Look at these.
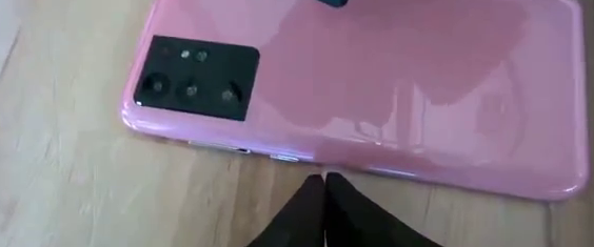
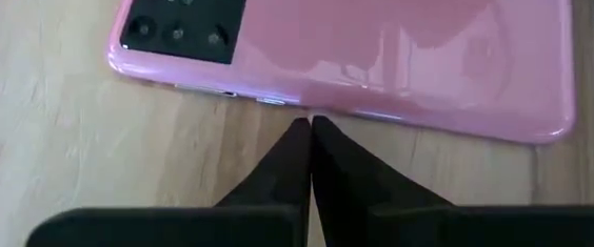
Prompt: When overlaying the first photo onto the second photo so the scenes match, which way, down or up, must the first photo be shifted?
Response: up

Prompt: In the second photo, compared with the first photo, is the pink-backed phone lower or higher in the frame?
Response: higher

